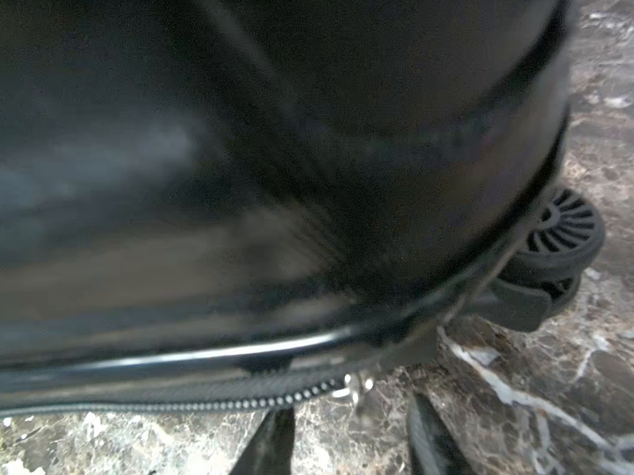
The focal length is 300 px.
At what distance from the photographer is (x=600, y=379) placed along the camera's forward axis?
0.400 ft

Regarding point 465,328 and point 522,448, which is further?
point 465,328

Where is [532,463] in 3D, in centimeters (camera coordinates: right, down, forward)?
(8.8, 8.7, 11.6)

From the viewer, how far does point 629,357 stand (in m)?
0.122

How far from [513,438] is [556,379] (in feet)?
0.105

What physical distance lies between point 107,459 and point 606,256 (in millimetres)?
287

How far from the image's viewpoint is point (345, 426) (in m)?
0.147

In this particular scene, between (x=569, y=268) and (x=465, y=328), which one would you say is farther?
(x=465, y=328)

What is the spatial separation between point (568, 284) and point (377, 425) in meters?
0.107

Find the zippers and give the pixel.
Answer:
(245, 401)

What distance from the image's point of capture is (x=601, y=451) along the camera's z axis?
11.1cm

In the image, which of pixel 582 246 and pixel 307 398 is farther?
pixel 582 246

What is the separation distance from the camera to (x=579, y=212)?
0.384 ft

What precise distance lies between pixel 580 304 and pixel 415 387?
0.298ft

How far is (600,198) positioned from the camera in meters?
0.162

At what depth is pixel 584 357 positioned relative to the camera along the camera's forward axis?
128mm

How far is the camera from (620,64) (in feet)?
0.681

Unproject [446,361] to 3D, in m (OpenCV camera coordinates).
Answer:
(0.065, 0.058, 0.146)
